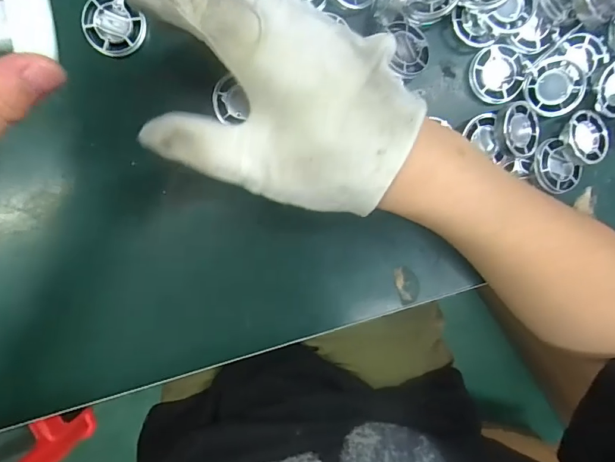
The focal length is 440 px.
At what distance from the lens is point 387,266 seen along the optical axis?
0.328 metres

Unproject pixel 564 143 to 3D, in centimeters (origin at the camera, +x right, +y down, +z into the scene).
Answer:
(18.5, -6.3, 31.7)

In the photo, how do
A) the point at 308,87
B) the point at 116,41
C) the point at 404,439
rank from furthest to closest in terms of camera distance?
the point at 404,439
the point at 116,41
the point at 308,87

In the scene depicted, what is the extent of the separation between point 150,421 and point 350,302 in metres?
0.280

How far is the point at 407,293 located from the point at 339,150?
0.540 ft

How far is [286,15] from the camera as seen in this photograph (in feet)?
0.631

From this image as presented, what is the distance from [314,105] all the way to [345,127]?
17 mm

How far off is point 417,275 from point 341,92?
0.579 ft

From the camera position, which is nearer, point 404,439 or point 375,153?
point 375,153

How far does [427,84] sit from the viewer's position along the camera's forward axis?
0.317m

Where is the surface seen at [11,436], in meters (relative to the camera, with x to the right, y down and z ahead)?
(-0.731, 0.505, 1.087)

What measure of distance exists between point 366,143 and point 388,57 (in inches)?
2.25

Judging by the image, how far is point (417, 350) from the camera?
1.450 ft

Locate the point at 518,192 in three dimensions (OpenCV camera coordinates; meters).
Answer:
(0.119, -0.022, 0.248)

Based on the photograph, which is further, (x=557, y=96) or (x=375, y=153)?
(x=557, y=96)

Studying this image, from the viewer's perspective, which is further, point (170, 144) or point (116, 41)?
point (116, 41)

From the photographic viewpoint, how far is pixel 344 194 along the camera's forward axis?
211 mm

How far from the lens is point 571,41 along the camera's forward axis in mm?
318

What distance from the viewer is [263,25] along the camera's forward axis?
0.183 meters

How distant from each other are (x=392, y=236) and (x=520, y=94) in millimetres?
137

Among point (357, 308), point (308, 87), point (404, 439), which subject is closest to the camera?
point (308, 87)

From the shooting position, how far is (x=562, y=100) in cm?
31.3

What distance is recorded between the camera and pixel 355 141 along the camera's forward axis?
19.9cm
